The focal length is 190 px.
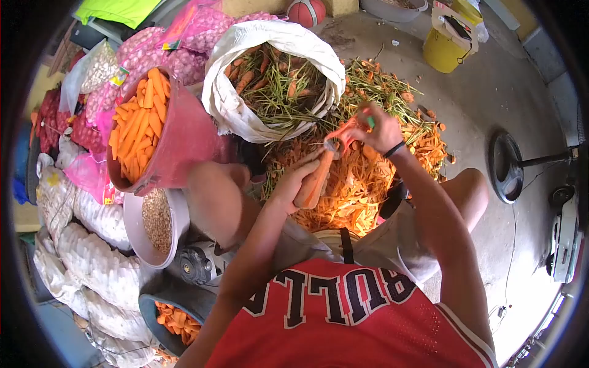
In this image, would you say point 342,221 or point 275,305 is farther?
point 342,221

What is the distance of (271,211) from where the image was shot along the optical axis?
1.198 feet

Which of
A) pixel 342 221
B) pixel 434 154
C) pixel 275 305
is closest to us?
pixel 275 305

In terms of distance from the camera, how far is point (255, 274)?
0.34 m

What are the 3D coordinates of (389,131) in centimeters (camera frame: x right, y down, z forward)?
(16.8, -11.3, 32.9)

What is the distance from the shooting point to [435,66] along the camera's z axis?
2.685 feet

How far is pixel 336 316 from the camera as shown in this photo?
0.24 m

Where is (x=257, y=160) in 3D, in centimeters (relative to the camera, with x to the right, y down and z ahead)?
(-21.1, -13.6, 87.2)

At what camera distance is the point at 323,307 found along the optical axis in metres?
0.27

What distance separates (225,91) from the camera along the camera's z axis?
552 mm

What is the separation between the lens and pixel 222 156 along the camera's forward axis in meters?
0.74

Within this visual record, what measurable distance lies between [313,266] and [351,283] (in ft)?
0.28

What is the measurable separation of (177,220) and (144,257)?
0.48 m

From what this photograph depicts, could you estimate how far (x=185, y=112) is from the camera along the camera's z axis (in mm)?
465

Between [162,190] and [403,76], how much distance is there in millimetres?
1607

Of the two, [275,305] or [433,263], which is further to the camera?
[433,263]

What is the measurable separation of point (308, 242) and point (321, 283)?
0.500ft

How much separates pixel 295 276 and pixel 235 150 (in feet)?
2.35

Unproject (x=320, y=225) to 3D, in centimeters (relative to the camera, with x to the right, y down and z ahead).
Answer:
(7.1, 13.6, 71.0)

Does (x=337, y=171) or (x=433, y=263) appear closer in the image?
(x=433, y=263)

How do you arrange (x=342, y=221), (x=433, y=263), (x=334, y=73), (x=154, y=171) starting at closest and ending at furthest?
(x=433, y=263) < (x=154, y=171) < (x=334, y=73) < (x=342, y=221)

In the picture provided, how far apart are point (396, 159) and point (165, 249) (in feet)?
4.21

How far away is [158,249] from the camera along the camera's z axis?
3.023 feet
